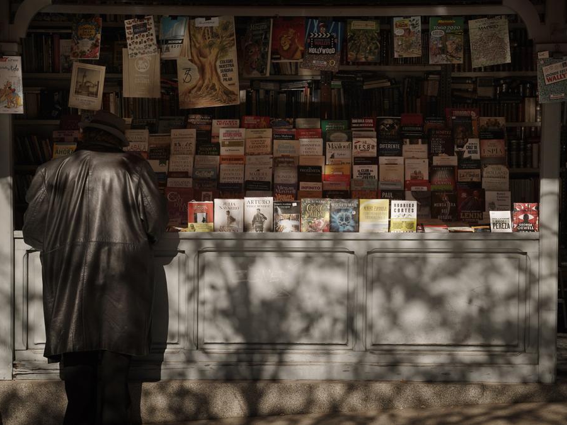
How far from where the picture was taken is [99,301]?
13.7 ft

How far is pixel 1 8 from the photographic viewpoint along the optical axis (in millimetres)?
4761

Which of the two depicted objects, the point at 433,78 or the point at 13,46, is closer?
the point at 13,46

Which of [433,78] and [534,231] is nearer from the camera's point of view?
[534,231]

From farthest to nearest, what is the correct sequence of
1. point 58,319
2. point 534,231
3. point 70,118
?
point 70,118, point 534,231, point 58,319

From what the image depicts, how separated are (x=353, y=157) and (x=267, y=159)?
587 mm

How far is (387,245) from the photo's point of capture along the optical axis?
15.9 feet

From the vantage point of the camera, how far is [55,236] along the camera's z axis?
4.21 metres

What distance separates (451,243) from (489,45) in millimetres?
1269

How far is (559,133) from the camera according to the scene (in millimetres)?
4779

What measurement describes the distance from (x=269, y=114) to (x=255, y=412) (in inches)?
125

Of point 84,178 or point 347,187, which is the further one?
point 347,187

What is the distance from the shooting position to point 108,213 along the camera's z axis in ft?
13.8

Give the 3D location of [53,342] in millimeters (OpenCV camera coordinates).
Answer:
(-1223, 693, 4170)

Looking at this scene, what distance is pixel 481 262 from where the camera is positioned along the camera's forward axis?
191 inches

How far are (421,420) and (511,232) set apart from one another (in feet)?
4.28

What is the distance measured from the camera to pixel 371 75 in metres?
7.15

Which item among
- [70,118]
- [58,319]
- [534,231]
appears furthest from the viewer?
[70,118]

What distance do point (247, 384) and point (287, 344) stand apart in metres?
0.35

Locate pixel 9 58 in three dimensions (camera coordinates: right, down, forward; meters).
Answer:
(-1.66, -0.93, 4.75)

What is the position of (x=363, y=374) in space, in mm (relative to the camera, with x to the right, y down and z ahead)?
(497, 1002, 4855)

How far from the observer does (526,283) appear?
4.84 metres

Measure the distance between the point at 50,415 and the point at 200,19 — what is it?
269cm
